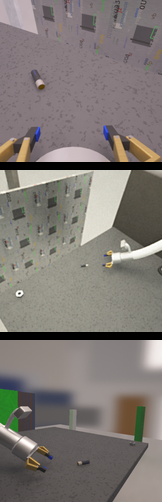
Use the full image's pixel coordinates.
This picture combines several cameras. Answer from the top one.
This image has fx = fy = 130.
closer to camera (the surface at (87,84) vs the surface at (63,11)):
The surface at (87,84).
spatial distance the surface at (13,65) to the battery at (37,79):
0.099 metres.
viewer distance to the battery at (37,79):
0.256 metres.
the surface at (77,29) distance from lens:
0.760 metres.
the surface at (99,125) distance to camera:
0.208 metres.
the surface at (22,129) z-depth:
0.199 metres.
